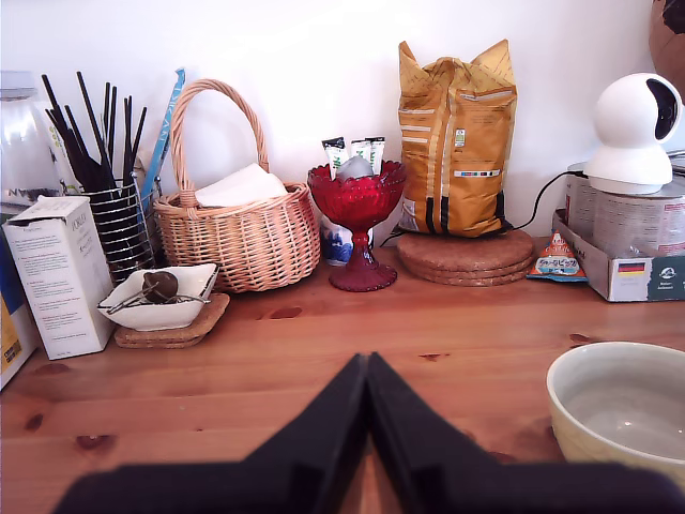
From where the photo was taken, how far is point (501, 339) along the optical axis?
1.583 feet

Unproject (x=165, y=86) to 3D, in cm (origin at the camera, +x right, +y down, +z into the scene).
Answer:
(-25.7, -24.2, 69.2)

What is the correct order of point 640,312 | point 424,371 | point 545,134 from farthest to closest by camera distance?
point 545,134 → point 640,312 → point 424,371

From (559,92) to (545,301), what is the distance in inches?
12.28

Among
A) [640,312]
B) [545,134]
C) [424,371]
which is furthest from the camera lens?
[545,134]

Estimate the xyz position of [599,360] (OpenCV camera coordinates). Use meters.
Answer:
(0.176, 0.072, 0.339)

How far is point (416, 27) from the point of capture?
65.0 cm

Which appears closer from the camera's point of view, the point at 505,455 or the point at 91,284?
the point at 505,455

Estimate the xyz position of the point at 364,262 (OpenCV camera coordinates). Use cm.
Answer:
(2.3, 0.8, 62.8)

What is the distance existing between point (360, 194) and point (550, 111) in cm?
32.3

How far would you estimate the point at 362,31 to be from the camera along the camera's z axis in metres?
0.66

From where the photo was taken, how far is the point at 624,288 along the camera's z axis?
52.2cm

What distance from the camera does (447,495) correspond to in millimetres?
54

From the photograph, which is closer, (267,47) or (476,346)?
(476,346)

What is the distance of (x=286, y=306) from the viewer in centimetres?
58.3

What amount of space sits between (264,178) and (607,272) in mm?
425

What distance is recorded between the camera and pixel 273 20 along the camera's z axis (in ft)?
2.15

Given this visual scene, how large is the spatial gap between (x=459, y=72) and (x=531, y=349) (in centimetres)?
33.9

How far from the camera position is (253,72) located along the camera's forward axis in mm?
680

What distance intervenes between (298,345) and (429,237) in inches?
10.72

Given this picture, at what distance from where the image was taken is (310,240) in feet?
2.06

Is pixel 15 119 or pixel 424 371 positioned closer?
pixel 424 371

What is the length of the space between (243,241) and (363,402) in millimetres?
479
